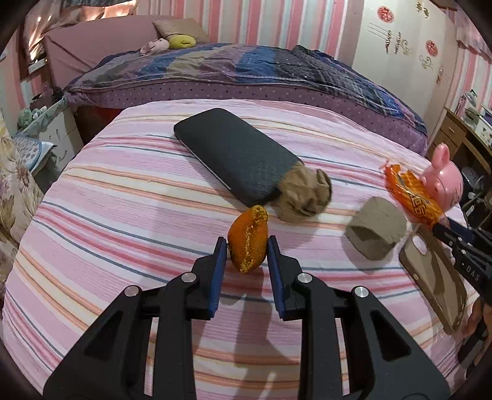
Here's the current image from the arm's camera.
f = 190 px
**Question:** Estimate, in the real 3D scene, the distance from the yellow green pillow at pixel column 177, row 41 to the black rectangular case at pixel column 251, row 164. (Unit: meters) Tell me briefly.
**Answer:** roughly 1.751 m

